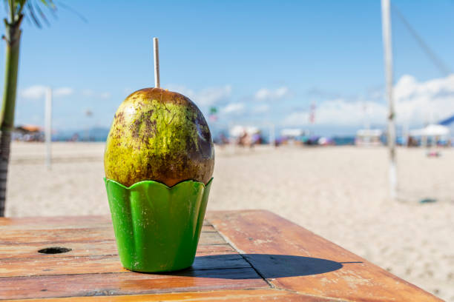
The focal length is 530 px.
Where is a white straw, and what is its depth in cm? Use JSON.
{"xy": [156, 62], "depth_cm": 82.0}
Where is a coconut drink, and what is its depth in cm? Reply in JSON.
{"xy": [157, 178], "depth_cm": 75.4}
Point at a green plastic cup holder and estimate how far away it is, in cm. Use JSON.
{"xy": [157, 223], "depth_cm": 76.4}
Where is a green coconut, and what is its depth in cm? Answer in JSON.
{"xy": [159, 140], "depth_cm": 76.5}
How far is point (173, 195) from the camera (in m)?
0.76
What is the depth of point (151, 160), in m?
0.76
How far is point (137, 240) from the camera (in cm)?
78.1
